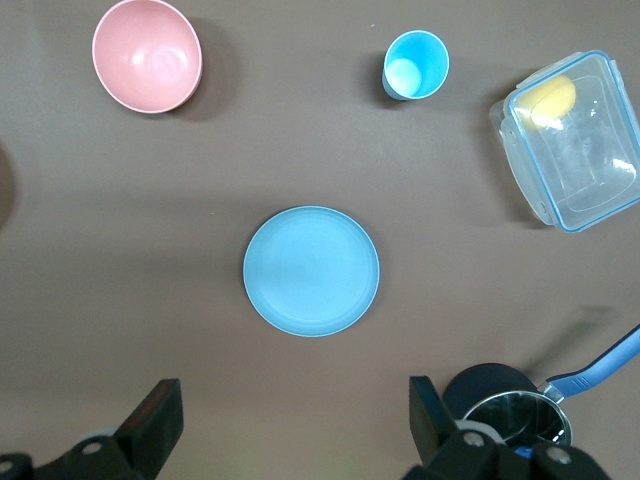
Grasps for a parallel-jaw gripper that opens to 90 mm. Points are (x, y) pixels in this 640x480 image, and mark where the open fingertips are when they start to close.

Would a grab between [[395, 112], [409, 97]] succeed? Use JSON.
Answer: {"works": false, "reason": "blocked"}

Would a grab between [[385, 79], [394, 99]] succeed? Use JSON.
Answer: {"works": false, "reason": "too_narrow"}

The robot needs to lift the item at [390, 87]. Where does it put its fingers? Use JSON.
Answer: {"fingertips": [[382, 96], [397, 82]]}

